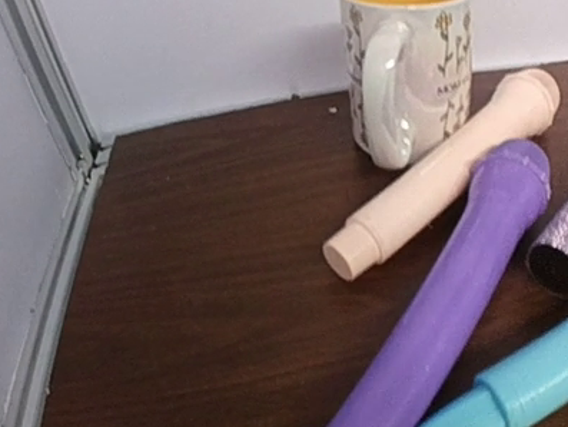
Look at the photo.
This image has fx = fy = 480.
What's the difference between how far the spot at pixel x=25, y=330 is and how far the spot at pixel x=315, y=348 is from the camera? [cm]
6.6

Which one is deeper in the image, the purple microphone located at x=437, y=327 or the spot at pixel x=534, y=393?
purple microphone located at x=437, y=327

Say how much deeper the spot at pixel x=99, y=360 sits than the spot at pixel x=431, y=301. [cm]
4.0

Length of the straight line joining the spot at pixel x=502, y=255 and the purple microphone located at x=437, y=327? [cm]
5.8

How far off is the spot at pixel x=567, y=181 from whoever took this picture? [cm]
30.0

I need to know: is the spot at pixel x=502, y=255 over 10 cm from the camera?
Yes.

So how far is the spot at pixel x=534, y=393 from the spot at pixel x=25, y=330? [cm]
31.8

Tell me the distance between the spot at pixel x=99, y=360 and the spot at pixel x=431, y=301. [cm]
18.0

